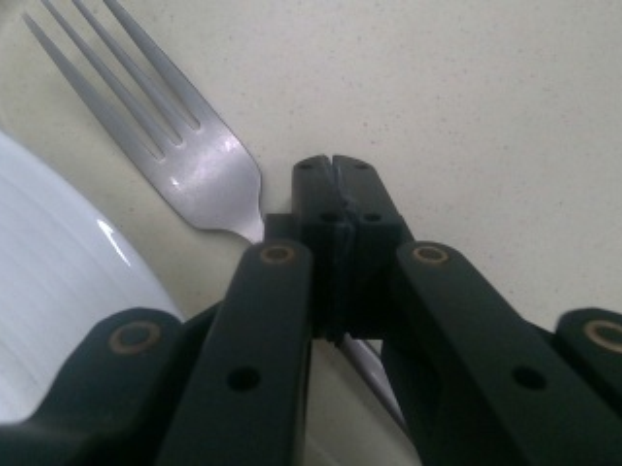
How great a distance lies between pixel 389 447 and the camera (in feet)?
0.369

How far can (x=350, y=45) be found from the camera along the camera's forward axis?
11.1 cm

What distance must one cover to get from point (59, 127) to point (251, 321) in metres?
0.075

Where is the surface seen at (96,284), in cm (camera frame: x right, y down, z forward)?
(-3.9, 0.9, 7.6)

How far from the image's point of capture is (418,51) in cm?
11.4

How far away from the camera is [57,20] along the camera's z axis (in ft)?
0.329

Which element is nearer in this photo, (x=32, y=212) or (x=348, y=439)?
(x=32, y=212)

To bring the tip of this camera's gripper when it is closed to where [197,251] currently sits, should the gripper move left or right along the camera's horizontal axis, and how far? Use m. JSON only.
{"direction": "left", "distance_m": 0.031}

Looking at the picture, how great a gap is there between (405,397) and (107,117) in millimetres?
92

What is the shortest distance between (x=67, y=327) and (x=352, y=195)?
0.061m

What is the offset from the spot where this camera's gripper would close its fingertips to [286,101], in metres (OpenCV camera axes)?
(-0.009, -0.029, 0.001)

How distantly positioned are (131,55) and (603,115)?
130 millimetres

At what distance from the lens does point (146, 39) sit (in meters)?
0.103

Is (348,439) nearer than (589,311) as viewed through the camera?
No

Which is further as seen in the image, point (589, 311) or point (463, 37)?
point (463, 37)

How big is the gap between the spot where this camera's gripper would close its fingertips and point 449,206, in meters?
0.036

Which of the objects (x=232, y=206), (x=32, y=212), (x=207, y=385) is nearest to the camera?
(x=207, y=385)

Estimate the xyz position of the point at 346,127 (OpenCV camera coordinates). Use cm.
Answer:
(0.9, -2.8, 11.1)

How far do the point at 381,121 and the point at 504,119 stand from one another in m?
0.035

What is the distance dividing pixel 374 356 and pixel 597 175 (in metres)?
0.082

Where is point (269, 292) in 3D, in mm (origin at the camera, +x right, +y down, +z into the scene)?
(-7, 10, 69)

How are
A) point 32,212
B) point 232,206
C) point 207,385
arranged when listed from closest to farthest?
point 207,385
point 32,212
point 232,206

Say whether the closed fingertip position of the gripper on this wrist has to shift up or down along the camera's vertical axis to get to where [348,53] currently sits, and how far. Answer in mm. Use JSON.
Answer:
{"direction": "up", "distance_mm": 43}

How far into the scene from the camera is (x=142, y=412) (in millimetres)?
51

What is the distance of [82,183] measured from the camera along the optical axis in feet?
0.330

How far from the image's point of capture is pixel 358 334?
9.0 centimetres

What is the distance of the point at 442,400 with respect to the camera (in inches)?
2.47
